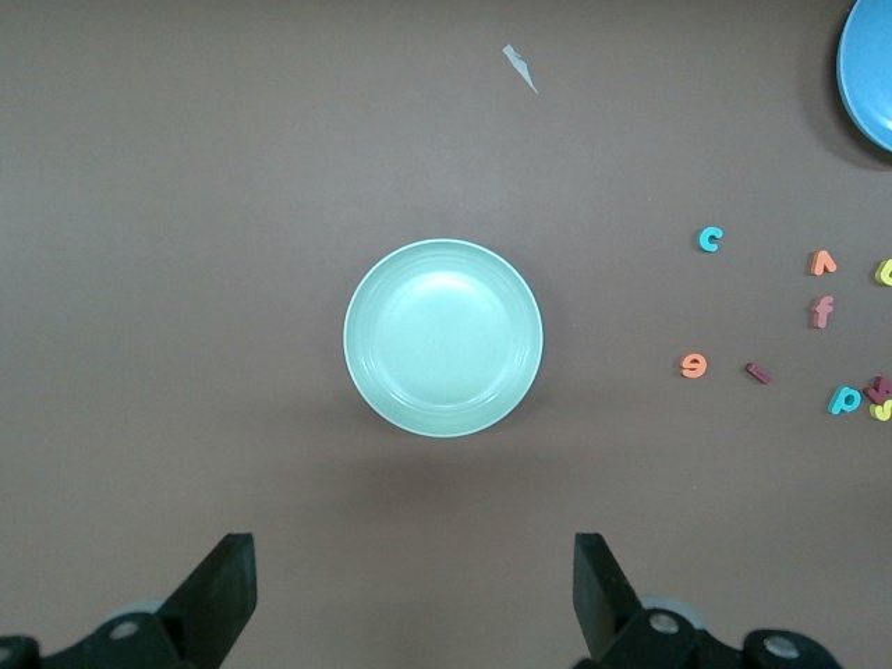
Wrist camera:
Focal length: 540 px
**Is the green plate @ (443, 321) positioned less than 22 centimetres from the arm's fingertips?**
No

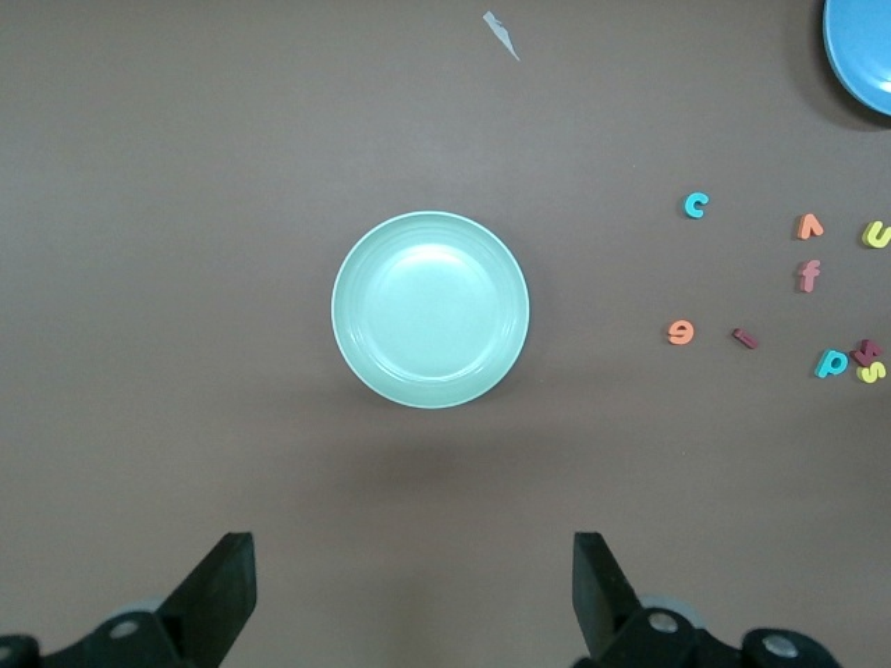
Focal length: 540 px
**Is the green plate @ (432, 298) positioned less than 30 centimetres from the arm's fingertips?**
No

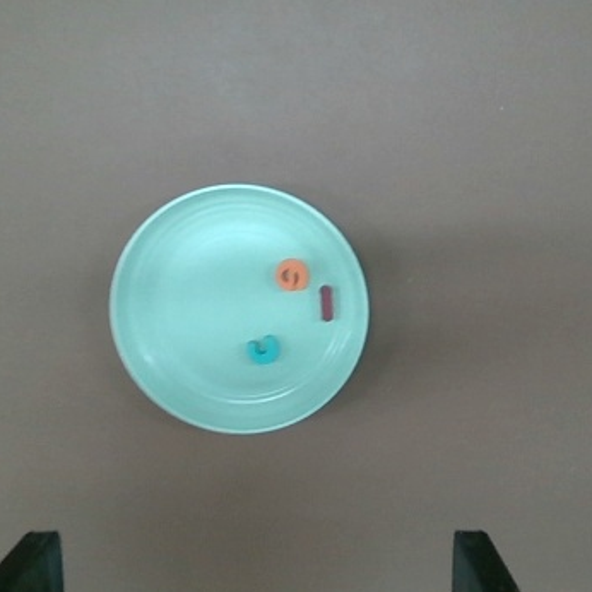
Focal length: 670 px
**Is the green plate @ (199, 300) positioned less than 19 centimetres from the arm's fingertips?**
No

